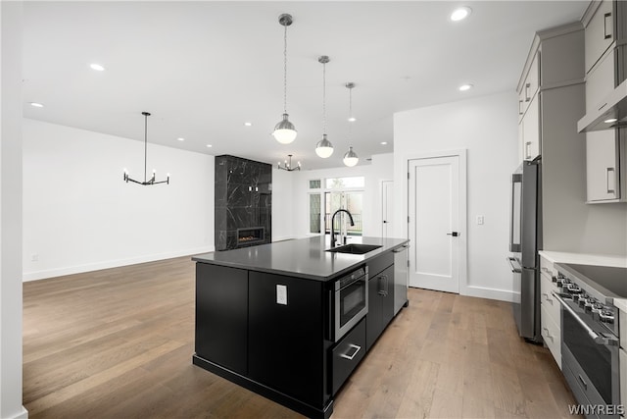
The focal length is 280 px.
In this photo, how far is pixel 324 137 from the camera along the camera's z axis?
138 inches

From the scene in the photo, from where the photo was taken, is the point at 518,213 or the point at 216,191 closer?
the point at 518,213

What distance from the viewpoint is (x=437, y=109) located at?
14.0 ft

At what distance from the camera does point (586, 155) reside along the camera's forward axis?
2377 millimetres

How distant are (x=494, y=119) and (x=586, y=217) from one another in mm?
2000

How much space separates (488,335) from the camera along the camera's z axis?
9.19 ft

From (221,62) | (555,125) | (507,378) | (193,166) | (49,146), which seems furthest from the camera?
(193,166)

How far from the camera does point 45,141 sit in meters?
5.09

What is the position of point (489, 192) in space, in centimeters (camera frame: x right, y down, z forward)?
(245, -23, 393)

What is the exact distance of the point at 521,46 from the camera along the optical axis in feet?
9.06

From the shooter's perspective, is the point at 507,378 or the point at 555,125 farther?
the point at 555,125

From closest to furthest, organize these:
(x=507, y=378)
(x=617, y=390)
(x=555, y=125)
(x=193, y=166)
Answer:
(x=617, y=390) < (x=507, y=378) < (x=555, y=125) < (x=193, y=166)

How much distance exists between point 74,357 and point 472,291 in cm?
459

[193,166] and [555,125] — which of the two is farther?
[193,166]

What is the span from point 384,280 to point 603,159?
76.0 inches

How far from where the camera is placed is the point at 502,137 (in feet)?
12.6

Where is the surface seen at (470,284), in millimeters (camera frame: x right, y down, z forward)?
(2254, 1067, 4043)

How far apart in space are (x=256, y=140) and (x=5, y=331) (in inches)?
217

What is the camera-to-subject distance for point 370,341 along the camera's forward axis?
2.41 m

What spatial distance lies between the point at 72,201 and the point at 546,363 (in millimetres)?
7407

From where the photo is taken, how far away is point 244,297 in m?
2.00

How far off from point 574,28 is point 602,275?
215 cm

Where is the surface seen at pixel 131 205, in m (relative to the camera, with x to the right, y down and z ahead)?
(-4.14, -0.09, 6.42)
